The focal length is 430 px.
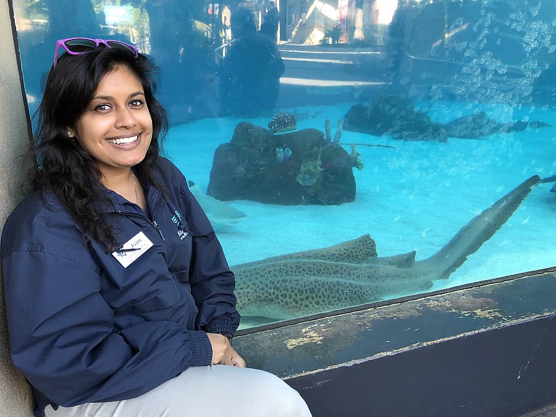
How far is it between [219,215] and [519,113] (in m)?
2.46

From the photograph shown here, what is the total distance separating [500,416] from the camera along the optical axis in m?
2.38

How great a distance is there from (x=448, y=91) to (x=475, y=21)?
484mm

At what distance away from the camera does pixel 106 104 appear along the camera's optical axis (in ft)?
4.38

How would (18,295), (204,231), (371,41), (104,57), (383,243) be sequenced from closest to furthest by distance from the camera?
(18,295), (104,57), (204,231), (371,41), (383,243)

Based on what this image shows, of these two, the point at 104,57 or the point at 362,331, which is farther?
the point at 362,331

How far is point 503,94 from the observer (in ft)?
10.6

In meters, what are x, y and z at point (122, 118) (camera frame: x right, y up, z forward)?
(-0.48, 0.28, 1.34)

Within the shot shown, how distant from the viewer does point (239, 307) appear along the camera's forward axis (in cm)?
281

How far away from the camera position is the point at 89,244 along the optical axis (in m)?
1.18

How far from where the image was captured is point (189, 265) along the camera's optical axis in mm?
1628

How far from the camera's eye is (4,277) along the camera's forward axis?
1099 mm

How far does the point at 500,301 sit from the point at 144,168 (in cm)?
208

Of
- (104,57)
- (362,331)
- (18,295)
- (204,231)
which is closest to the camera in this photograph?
(18,295)

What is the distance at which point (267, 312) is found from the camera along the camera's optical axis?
109 inches

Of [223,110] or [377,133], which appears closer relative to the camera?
[223,110]

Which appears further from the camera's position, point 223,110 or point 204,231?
point 223,110

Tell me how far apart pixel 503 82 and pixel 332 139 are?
1420mm

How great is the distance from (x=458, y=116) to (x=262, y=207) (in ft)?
5.26

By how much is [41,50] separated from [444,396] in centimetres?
250

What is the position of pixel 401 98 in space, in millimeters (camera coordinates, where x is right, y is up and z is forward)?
(827, 734, 2900)

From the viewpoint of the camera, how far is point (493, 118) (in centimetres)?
331

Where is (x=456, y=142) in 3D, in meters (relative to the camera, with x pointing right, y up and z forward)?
(1.35, 0.50, 3.28)
